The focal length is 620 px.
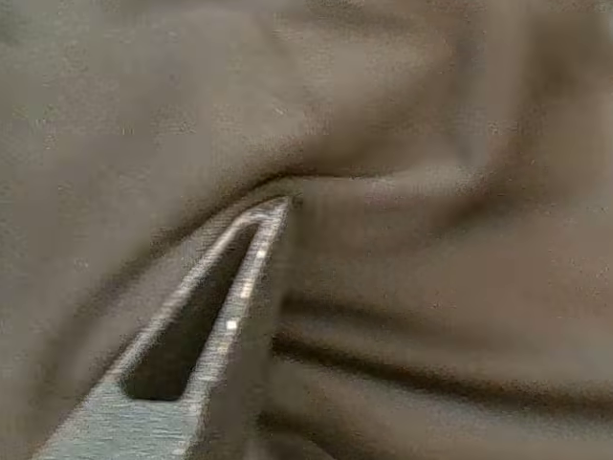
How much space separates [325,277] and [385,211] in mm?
22

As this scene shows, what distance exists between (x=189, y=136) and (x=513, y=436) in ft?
0.361

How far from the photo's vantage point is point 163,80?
15.4cm

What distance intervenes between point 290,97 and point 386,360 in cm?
6.9

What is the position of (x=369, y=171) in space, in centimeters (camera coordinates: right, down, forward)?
(1.6, -1.4, 15.3)

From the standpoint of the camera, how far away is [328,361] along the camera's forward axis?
0.524 feet

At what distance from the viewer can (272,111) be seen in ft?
0.476

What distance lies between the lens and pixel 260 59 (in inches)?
5.91

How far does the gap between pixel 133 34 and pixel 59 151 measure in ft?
0.108

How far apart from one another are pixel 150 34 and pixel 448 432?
123mm

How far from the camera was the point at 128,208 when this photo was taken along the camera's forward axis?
151 millimetres

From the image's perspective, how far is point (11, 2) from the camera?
0.170 metres

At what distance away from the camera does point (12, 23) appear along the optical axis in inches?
6.69

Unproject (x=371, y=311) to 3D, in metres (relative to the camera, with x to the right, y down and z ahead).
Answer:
(0.017, 0.020, 0.155)

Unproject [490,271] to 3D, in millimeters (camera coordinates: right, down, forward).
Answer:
(48, 11, 155)

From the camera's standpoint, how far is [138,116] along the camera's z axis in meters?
0.155

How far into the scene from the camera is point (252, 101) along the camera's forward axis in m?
0.147
